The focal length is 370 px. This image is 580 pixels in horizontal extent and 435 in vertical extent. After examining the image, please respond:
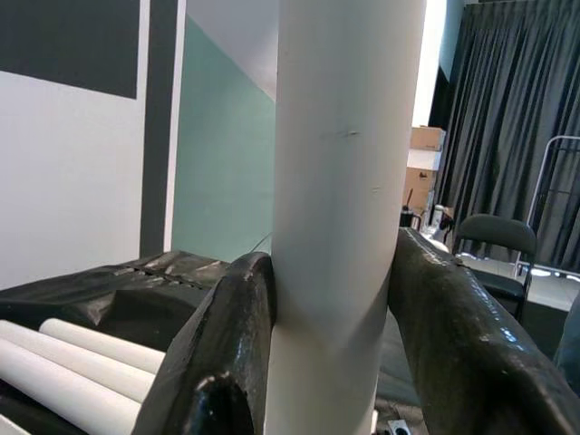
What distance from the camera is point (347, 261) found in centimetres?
8.1

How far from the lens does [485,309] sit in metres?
0.06

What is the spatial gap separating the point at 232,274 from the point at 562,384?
0.06 meters

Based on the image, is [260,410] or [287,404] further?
[287,404]

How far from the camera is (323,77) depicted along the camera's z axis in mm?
73

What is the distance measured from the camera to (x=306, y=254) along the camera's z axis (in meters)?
0.08

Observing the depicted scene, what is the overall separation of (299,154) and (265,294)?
0.03 metres

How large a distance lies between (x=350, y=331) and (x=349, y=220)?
25 mm

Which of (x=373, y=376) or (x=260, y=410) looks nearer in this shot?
(x=260, y=410)

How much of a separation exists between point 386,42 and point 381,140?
0.063 ft

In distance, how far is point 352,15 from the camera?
0.07 meters

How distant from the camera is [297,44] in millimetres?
76

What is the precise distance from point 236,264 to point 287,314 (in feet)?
0.06

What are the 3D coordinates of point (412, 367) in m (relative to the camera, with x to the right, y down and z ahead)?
(0.024, 0.031, 0.076)

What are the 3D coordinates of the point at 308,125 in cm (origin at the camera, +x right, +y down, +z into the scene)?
(0.2, -1.9, 7.6)

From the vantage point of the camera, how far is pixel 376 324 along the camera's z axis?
0.280 feet

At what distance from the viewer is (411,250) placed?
8.3cm

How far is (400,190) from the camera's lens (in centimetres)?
8.5

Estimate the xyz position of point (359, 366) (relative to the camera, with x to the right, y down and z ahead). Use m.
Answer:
(0.014, 0.035, 0.086)

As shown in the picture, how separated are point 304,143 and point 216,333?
0.04 m
